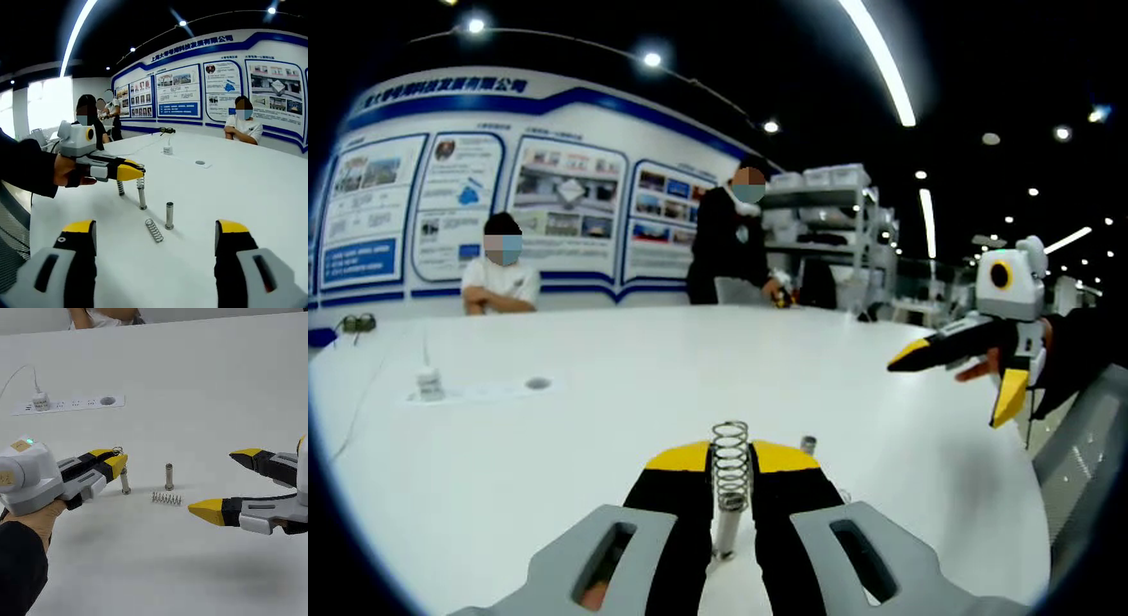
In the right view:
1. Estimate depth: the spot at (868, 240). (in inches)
around 98.5 in
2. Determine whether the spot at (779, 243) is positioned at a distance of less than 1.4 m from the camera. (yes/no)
no
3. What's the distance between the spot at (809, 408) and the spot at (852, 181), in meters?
around 2.351 m
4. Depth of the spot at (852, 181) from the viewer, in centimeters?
around 200.5 cm
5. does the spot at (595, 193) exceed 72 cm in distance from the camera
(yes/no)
yes
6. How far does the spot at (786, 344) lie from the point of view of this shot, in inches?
around 26.3 in
